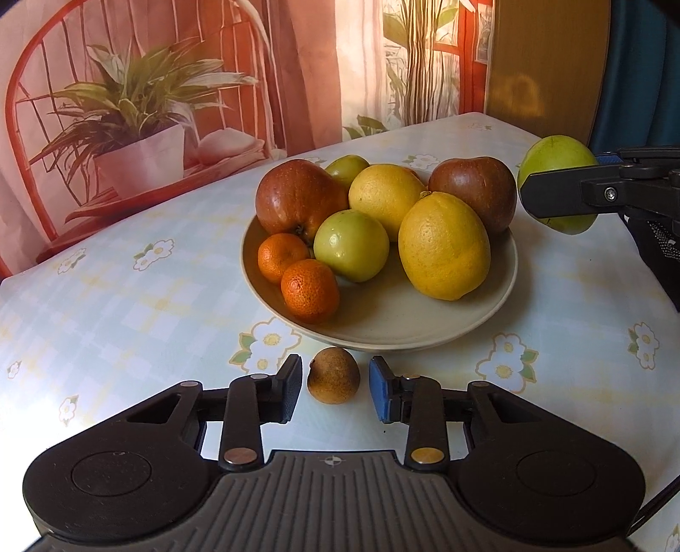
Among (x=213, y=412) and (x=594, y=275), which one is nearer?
(x=213, y=412)

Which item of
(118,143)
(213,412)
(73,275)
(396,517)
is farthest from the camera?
(118,143)

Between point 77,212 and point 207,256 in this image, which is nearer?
point 207,256

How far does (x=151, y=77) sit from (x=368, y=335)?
1.363 feet

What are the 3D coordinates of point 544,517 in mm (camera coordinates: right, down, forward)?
(37, 40, 35)

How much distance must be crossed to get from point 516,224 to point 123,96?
0.49 m

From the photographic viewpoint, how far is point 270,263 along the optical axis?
18.6 cm

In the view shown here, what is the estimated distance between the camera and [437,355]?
169mm

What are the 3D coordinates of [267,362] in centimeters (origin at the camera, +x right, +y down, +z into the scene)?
(-3.8, 4.3, 17.5)

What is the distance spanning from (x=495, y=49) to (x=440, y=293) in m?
0.68

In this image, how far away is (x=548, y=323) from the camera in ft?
0.57

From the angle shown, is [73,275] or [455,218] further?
[73,275]

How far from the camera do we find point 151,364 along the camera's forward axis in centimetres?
17.8

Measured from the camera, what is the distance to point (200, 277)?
0.755 feet

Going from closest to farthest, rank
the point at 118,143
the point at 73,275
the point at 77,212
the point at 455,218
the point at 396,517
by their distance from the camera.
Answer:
the point at 396,517
the point at 455,218
the point at 73,275
the point at 118,143
the point at 77,212

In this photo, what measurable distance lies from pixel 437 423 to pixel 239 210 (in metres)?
0.27

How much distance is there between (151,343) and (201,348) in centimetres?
4.1

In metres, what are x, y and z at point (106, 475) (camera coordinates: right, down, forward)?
(-0.045, 0.037, 0.042)

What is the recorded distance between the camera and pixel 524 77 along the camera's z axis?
50.9 cm

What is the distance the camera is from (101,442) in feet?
0.17

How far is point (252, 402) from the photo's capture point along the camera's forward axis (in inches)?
3.40

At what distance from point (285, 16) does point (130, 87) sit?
0.23m

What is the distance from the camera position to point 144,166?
0.38 metres
